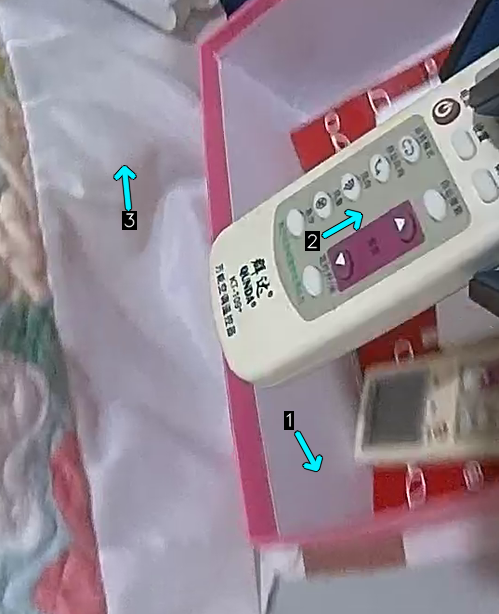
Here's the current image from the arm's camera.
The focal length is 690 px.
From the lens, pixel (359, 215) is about sixteen centimetres away.
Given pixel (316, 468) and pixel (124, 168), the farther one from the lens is pixel (124, 168).
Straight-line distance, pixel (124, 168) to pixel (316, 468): twenty-two centimetres.
